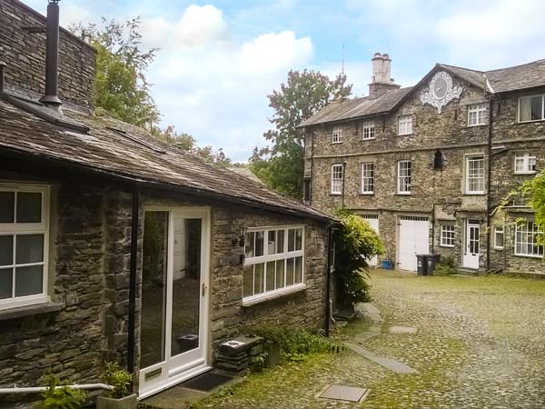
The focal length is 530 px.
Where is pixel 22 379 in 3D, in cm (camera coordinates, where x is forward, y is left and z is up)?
(555, 261, -182)

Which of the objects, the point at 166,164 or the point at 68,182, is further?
the point at 166,164

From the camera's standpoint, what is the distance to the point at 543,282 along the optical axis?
2144cm

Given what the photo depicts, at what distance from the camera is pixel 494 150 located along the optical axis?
2380 cm

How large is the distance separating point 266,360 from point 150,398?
2465mm

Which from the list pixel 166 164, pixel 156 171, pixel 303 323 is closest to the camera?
pixel 156 171

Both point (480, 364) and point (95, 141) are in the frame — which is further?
point (480, 364)

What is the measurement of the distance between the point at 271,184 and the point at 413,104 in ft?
51.6

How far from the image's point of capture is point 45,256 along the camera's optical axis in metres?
5.93

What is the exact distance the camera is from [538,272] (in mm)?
22359

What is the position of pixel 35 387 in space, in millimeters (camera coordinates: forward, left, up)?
(5609, 2491, -1927)

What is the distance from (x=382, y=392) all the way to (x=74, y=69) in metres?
11.0

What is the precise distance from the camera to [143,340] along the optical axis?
7.11 metres

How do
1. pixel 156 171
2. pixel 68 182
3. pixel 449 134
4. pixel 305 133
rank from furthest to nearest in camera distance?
pixel 305 133 → pixel 449 134 → pixel 156 171 → pixel 68 182

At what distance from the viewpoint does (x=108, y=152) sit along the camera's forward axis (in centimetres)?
729

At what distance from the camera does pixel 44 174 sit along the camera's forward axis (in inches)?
225

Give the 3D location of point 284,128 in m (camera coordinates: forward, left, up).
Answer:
(41.34, -0.95, 5.88)

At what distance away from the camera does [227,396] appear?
23.7 ft

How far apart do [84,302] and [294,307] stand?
217 inches

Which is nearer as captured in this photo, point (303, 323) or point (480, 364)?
point (480, 364)

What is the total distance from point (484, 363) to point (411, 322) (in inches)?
162

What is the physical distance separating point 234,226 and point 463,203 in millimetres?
18810

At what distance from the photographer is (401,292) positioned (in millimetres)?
19219
